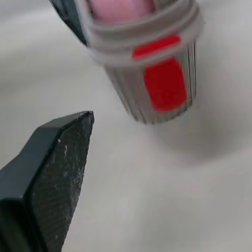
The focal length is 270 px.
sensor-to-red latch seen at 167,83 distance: 11.6 centimetres
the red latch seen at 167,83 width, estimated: 1.7 centimetres
